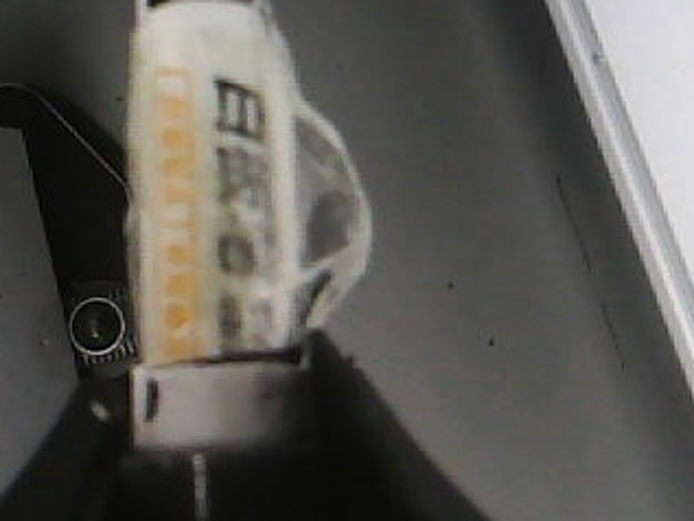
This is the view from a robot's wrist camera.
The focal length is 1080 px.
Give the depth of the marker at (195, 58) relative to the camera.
Its depth is about 118 mm.
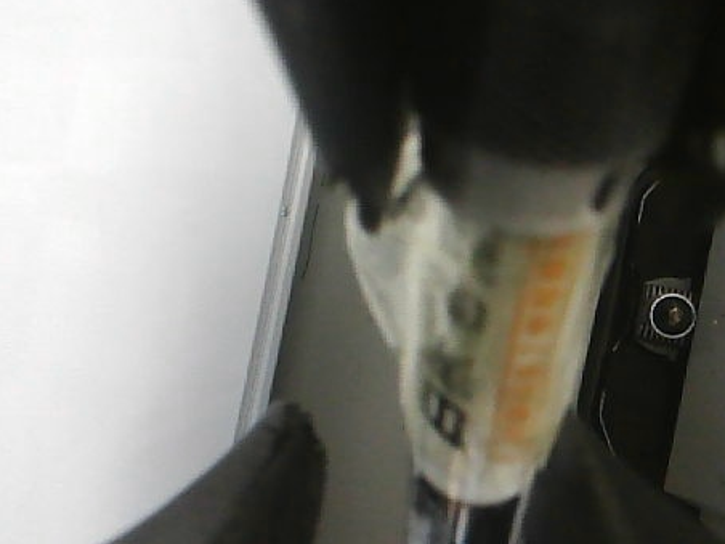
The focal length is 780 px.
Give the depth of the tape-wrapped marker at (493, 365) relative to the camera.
Its depth is about 75 mm.
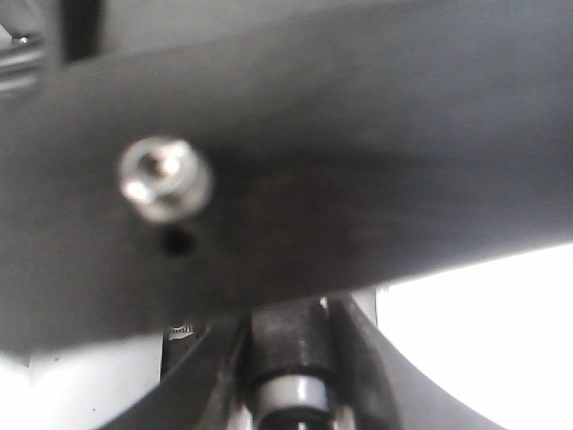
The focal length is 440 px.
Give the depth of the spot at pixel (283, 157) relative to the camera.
Its depth is about 133 mm.
